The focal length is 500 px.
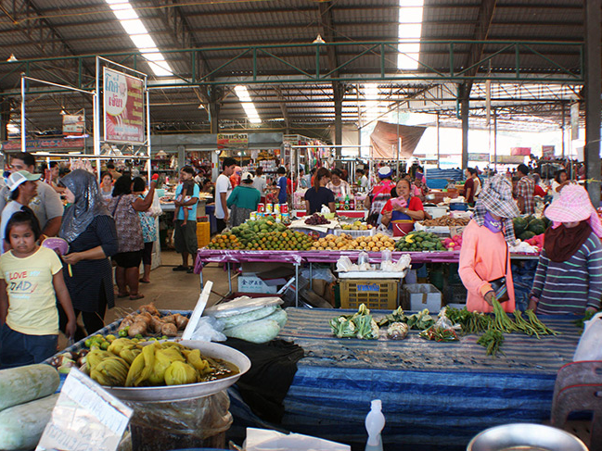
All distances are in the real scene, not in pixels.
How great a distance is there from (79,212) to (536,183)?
11882 millimetres

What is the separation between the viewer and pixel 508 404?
265 centimetres

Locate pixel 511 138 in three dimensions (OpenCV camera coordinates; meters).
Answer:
(18.94, -7.85, 45.27)

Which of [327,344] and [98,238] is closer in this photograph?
[327,344]

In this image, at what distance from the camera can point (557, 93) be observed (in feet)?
80.5

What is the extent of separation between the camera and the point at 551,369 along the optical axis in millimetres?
2681

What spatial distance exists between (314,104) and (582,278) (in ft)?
69.1

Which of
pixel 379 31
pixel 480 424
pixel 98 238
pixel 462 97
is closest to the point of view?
pixel 480 424

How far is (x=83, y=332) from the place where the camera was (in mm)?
4014

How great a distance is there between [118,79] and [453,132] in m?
38.4

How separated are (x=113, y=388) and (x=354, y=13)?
49.1 feet

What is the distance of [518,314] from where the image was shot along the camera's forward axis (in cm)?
327

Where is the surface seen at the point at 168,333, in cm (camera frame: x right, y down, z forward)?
(-84, 69, 314)

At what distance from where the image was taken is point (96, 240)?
3.94 m

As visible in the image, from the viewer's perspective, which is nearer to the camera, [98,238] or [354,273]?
[98,238]

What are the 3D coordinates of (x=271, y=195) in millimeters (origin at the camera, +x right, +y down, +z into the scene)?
(-768, -764, 12806)

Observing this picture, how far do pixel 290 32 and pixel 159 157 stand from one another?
589cm

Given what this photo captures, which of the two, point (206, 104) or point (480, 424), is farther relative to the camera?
point (206, 104)

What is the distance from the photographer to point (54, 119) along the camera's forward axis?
24.9 metres

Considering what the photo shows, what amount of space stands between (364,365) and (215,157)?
1393cm

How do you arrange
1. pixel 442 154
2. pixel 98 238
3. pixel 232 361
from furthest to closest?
pixel 442 154
pixel 98 238
pixel 232 361

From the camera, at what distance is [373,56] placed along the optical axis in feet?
55.7

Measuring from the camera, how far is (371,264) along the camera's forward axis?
212 inches
